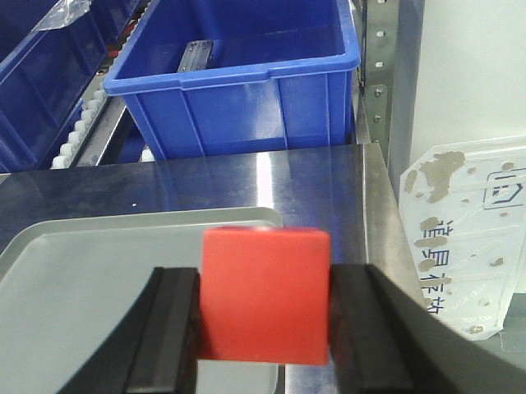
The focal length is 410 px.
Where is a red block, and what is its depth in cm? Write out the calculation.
Position in the image: (265, 274)
Edge pixels: (263, 361), (266, 227)
Size in pixels = √((266 - 263)² + (361 - 227)²) = 134 px
True size ≈ 3.6 cm
Depth = focal length × true size / size in pixels = 410 × 3.6 / 134 = 11.0 cm
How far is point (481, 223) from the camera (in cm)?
91.6
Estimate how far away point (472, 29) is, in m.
0.68
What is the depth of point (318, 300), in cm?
10.5
